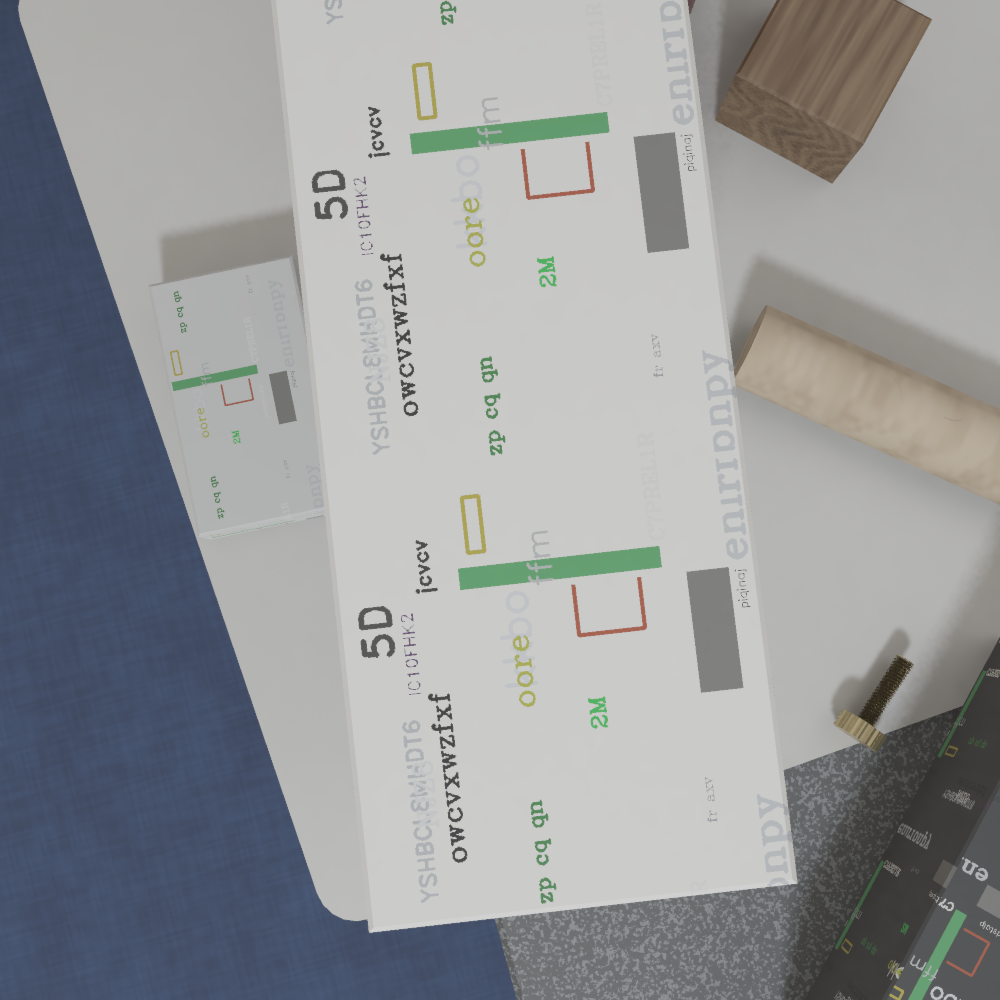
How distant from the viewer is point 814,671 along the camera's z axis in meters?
0.424

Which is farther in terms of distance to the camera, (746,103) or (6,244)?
(6,244)

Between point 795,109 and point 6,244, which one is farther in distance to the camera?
point 6,244

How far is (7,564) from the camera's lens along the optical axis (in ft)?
4.131

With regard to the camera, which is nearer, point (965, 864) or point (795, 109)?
point (965, 864)

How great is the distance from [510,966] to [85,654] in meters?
0.907

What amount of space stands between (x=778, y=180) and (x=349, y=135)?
25.1 cm

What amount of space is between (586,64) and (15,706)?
1151 millimetres

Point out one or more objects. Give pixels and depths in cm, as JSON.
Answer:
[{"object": "bolt", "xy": [874, 707], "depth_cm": 41.3}]

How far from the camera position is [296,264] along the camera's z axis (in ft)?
1.378

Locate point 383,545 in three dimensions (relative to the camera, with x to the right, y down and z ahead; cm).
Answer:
(-1.6, 0.6, 20.5)

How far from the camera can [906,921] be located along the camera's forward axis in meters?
0.376

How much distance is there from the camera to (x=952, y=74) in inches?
17.14

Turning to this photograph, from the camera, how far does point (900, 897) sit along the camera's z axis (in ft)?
1.275

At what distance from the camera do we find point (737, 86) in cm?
40.2

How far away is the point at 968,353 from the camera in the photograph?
43.0 cm

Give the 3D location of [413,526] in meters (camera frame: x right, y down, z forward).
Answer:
(-0.012, 0.004, 0.206)

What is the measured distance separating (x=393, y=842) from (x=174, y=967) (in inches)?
44.16
